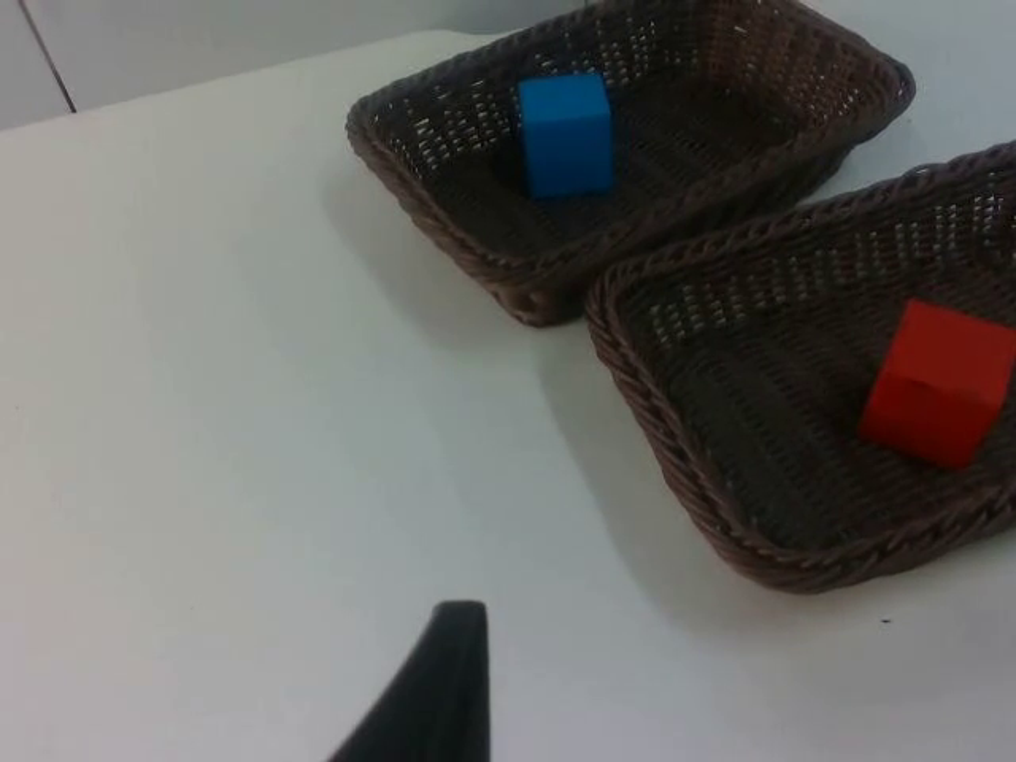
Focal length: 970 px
<question>Hey, how wide's the blue cube at column 567, row 134?</question>
<answer>The blue cube at column 567, row 134 has a width of 5.1cm.</answer>
<question>Report the depth value at the blue cube at column 567, row 134.</question>
<answer>The blue cube at column 567, row 134 lies at roughly 54.8cm from the camera.</answer>
